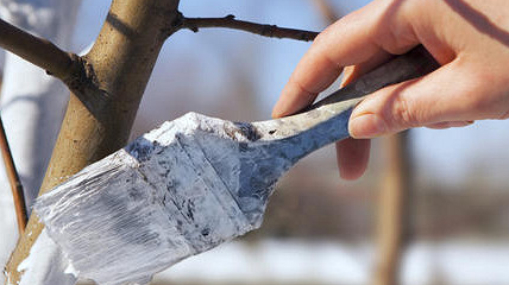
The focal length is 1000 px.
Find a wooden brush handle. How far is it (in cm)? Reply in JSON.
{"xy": [344, 101], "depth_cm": 50.4}
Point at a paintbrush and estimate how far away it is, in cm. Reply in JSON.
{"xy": [194, 183], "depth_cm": 47.0}
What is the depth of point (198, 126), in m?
0.471
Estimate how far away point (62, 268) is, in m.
0.500
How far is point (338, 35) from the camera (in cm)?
51.4
